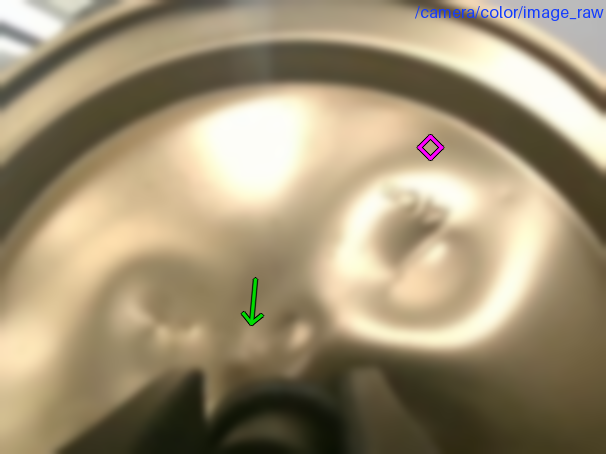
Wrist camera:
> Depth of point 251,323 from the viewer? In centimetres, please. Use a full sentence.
The camera depth at point 251,323 is 13.5cm.
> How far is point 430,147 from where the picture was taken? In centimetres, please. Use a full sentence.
The estimated depth of point 430,147 from the camera is 13.3cm.
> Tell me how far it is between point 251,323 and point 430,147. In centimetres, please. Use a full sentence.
Point 251,323 and point 430,147 are 4.6cm apart.
